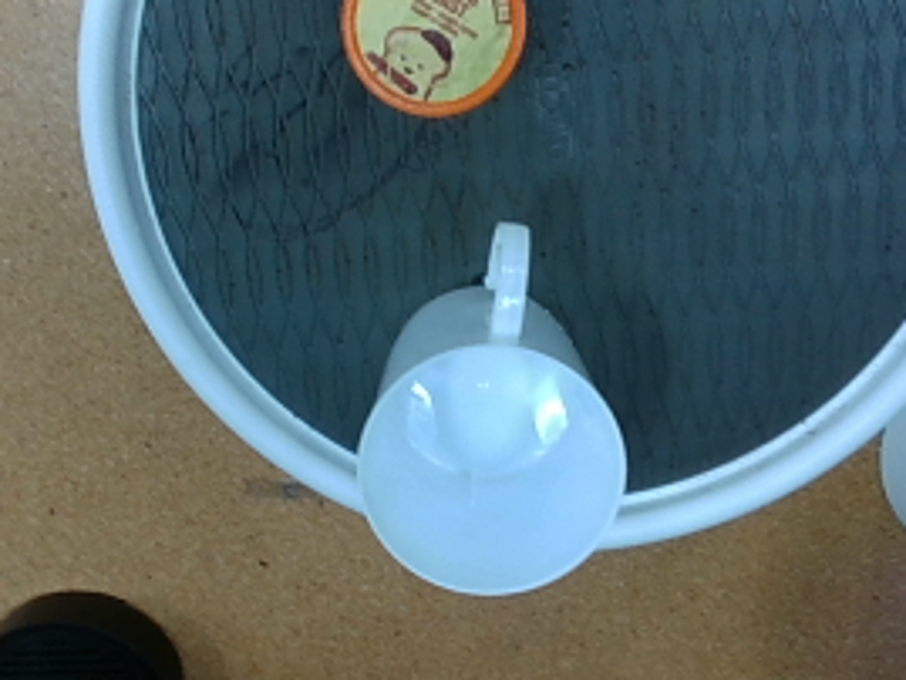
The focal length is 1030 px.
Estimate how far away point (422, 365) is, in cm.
27.1
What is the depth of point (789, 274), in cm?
34.6
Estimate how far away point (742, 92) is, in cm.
33.0
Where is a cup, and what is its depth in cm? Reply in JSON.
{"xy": [493, 462], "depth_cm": 34.2}
